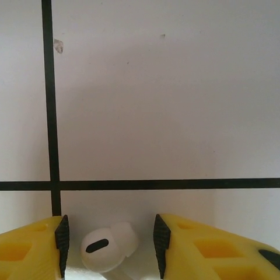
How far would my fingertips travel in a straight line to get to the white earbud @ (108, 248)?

9 mm

